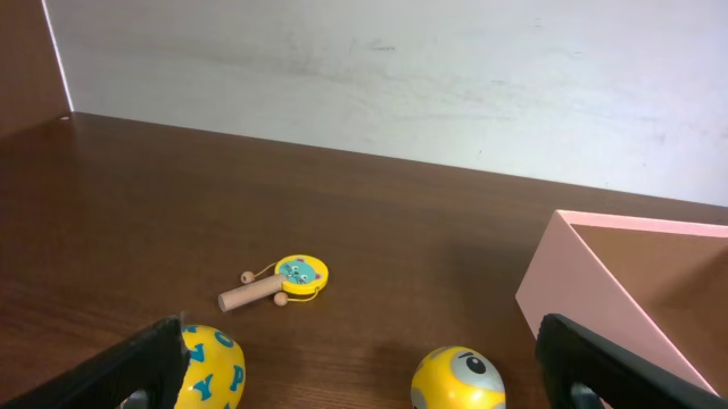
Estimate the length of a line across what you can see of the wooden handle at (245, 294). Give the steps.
Physical size: about 5.8 cm
Edges: (219, 304), (285, 280)
Size in the image = sqrt((285 - 219)^2 + (304 - 280)^2) = 70 px
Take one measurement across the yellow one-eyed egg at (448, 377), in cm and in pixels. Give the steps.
Physical size: about 5.3 cm
Edges: (413, 377), (501, 377)
Size in the image = 501 - 413 = 88 px
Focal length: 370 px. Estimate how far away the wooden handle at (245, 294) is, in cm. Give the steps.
Depth = focal length * physical size / size in the image = 370 * 5.8 / 70 = 30.7 cm
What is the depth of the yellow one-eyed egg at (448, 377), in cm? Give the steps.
Depth = focal length * physical size / size in the image = 370 * 5.3 / 88 = 22.3 cm
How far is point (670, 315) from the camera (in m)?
0.367
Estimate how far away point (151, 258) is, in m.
0.350
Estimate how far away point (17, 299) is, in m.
0.293
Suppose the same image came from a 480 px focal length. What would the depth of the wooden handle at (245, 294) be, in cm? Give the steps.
Depth = focal length * physical size / size in the image = 480 * 5.8 / 70 = 39.8 cm
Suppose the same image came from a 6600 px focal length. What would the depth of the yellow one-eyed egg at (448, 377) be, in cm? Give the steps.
Depth = focal length * physical size / size in the image = 6600 * 5.3 / 88 = 397.5 cm
